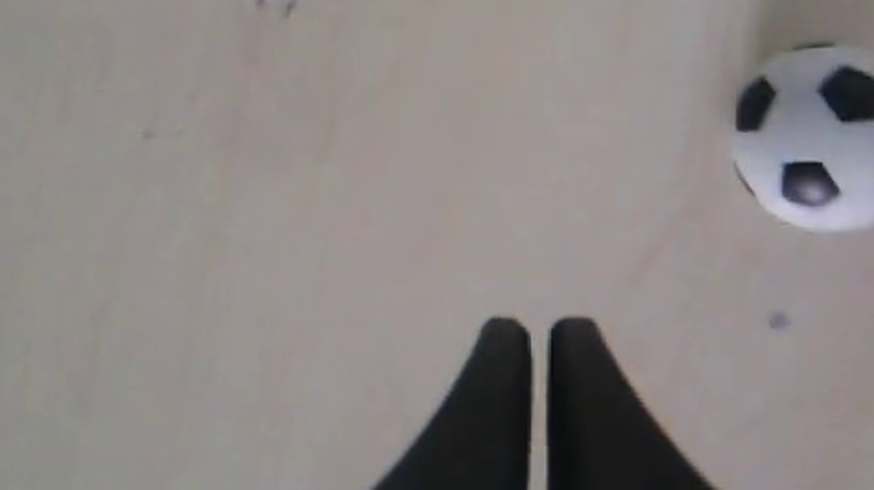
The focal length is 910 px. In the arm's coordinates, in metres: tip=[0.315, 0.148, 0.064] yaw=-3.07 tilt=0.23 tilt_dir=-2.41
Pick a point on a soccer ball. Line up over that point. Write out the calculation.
Soccer ball: at (830, 135)
Going straight down, the gripper lands at: (486, 223)
Error right in the picture ≈ 0.055 m
Error up in the picture ≈ 0.025 m
Picture right, in the arm's axes = (cos(yaw), sin(yaw)) = (cos(-3.07), sin(-3.07)) = (-0.997, -0.072)
Picture up, in the arm's axes = (-sin(yaw), cos(yaw)) = (0.072, -0.997)
Move = error right × picture right + error up × picture up = 0.055 × (-0.997, -0.072) + 0.025 × (0.072, -0.997) = (-0.053, -0.029) m
New position = tip + move = (0.315, 0.148) + (-0.053, -0.029) = (0.262, 0.119) m
Distance to move = √((-0.053)² + (-0.029)²) = 0.060 m
Lined up already (within 0.02 m)? 0.060 ≥ 0.02, so no
